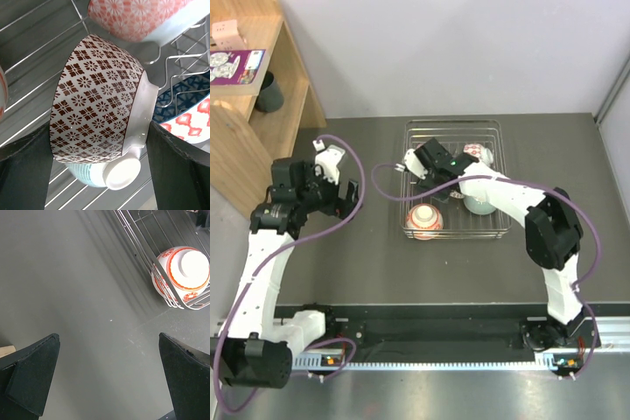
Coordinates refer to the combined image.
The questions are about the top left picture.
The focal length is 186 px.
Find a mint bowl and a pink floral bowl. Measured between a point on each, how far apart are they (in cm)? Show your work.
Mint bowl: at (89, 177), depth ≈ 22.2 cm
Pink floral bowl: at (144, 6), depth ≈ 11.7 cm
Gap in the image plane ≈ 15.9 cm
Depth gap = 22.2 − 11.7 = 10.5 cm
Straight-line distance = √(gap in the image plane² + depth gap²) = √(15.9² + 10.5²) = 19.1 cm
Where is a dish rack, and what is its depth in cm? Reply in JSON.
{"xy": [26, 25], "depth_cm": 18.5}
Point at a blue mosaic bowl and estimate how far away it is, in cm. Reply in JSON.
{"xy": [191, 111], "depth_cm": 18.4}
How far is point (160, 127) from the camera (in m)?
0.124
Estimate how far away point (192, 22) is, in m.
0.131
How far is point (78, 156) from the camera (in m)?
0.129
